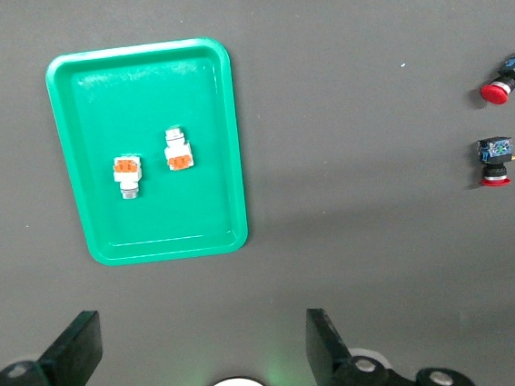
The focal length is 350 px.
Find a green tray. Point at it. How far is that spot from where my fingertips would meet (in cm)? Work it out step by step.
Where the fingertips would meet: pixel (205, 333), depth ≈ 16.4 cm
Green tray: pixel (116, 98), depth ≈ 53.3 cm
Forward = object depth − fingertip depth = 53.3 − 16.4 = 36.9 cm
Right of the fingertips ≈ -15.7 cm
Down from the fingertips ≈ -21.7 cm
Distance = √(forward² + right² + down²) = √(36.9² + (-15.7)² + (-21.7)²) = 45.6 cm
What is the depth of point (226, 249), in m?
0.587
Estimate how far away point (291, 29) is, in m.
0.512
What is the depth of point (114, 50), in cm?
49.3
